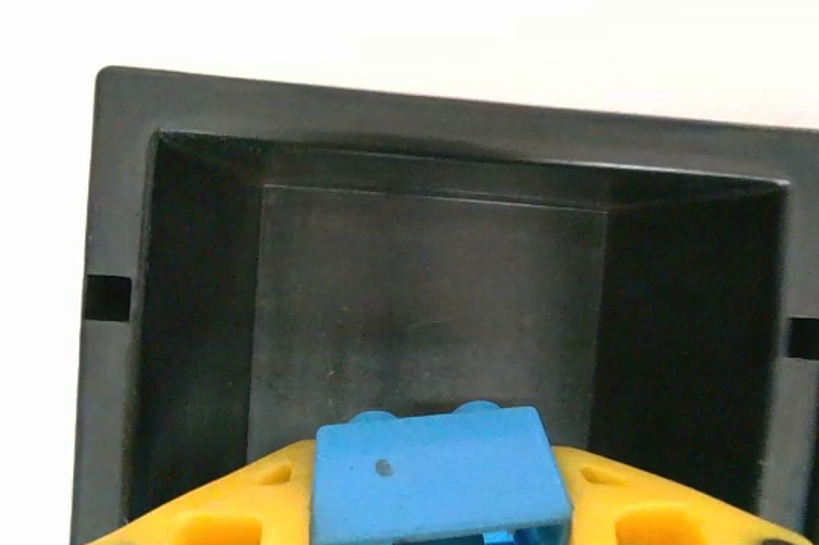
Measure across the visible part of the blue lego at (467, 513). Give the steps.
True size ≈ 2.9 cm
Endpoints: (312, 513), (570, 513)
Apparent size = 570 - 312 = 258 px
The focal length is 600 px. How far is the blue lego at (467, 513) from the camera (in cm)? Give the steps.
Depth = focal length * true size / apparent size = 600 * 2.9 / 258 = 6.7 cm
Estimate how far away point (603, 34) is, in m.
0.171
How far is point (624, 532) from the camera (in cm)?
7.0
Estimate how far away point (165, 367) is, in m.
0.105
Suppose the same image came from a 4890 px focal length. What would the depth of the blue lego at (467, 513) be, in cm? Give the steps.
Depth = focal length * true size / apparent size = 4890 * 2.9 / 258 = 55.0 cm
